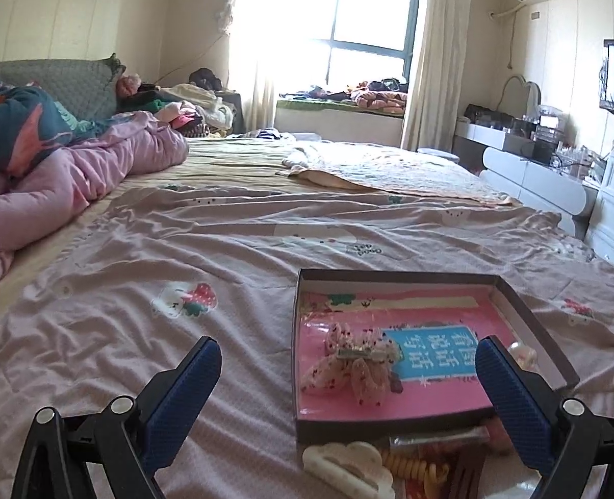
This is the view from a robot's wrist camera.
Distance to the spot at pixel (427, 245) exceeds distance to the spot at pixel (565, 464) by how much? 0.536 metres
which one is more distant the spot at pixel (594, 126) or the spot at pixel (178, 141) the spot at pixel (594, 126)
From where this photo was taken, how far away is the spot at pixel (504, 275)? 0.473 metres
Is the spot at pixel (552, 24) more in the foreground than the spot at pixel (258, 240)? no
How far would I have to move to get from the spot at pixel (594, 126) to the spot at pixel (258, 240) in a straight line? 2.189 metres
